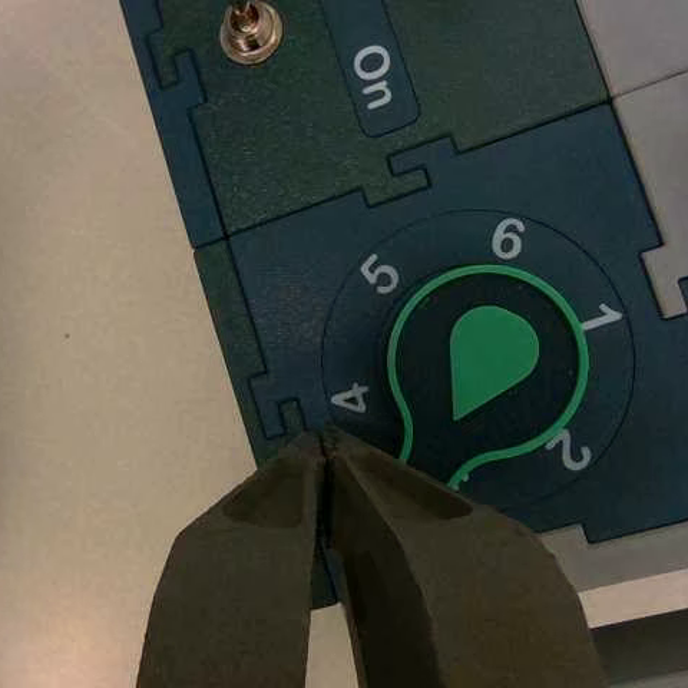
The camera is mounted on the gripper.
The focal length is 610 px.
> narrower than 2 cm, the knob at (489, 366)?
no
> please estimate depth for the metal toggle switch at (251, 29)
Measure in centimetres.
15.7 cm
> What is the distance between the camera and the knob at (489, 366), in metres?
0.127 m
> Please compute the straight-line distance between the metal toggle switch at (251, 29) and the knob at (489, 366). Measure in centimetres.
10.4 cm
